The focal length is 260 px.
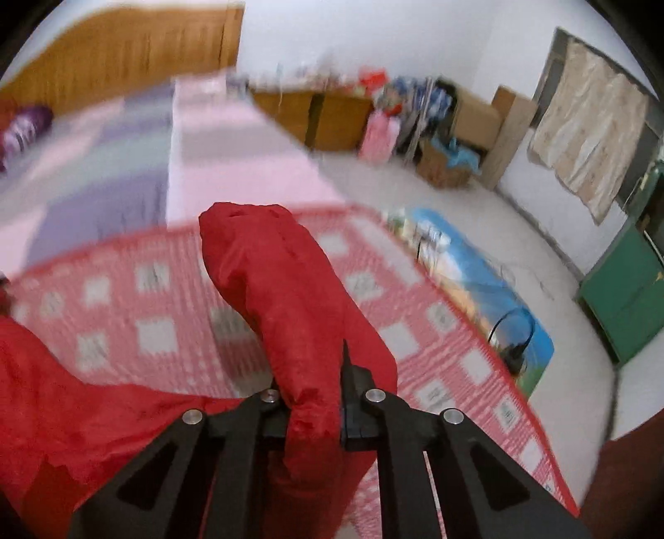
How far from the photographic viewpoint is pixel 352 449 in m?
0.066

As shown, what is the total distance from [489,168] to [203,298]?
3019 mm

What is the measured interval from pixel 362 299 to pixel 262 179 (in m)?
0.295

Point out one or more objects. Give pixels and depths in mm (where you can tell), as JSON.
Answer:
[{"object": "green cabinet", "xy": [623, 299]}, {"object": "wooden headboard", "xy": [116, 54]}, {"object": "red-and-white checked cover", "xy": [157, 331], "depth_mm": 204}, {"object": "blue mat", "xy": [477, 282], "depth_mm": 554}]

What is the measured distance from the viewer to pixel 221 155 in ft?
1.561

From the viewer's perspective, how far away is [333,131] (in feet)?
5.177

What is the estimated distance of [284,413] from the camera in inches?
2.92

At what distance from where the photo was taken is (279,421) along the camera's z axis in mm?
71

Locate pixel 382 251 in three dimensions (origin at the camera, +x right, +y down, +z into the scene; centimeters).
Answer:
(8.1, -4.1, 36.1)

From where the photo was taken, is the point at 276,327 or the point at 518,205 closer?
the point at 276,327

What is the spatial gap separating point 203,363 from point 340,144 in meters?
1.853

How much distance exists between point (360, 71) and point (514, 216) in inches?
79.42

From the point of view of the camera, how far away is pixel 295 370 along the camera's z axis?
8.1cm

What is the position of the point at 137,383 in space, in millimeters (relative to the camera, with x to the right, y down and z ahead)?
(-164, 91, 166)

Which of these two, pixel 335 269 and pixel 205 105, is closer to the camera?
pixel 335 269

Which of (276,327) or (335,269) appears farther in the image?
(335,269)

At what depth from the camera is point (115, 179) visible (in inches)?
13.93

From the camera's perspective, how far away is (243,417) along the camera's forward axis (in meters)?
0.066
